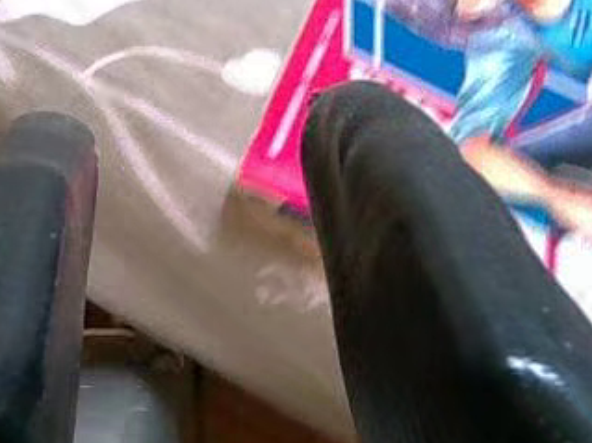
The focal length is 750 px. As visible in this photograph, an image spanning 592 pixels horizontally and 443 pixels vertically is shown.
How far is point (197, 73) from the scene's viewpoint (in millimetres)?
240

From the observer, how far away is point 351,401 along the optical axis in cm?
8.1

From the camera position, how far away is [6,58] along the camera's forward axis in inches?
9.16

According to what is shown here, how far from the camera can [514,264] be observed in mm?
65

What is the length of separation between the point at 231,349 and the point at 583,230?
0.128m

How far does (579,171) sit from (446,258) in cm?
21.4

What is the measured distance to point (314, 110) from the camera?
0.321 ft

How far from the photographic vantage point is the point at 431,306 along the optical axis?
0.211ft

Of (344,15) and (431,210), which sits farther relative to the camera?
(344,15)

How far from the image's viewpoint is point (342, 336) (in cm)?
8.3

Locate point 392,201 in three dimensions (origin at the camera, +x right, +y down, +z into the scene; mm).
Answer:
(9, -2, 72)

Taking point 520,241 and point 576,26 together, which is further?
point 576,26

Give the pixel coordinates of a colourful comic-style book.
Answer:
(557,95)

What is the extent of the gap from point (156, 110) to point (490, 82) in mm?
110

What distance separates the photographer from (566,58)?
259 mm

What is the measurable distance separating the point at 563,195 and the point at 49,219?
22.6 cm

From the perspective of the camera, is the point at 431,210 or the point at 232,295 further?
the point at 232,295

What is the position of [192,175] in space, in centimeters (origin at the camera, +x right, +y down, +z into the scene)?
(-3.5, -1.5, 24.5)
